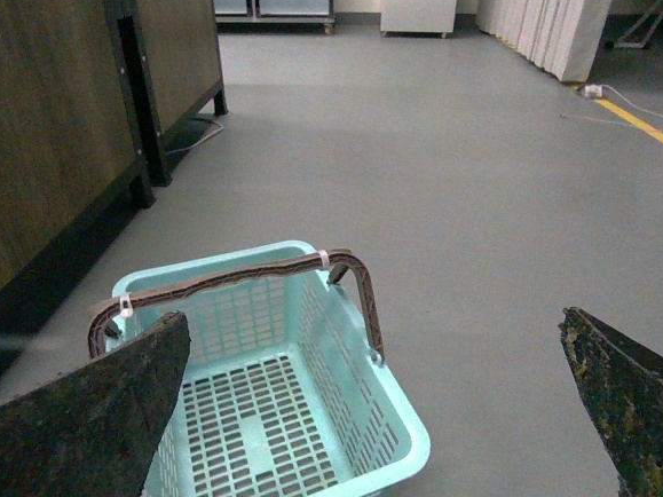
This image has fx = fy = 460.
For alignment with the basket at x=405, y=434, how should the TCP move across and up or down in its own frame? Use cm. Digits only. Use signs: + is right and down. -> 6.6, 31.1
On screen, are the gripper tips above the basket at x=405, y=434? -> yes
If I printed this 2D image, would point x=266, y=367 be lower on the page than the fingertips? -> yes
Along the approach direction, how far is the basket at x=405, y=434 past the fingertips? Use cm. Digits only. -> 19.1
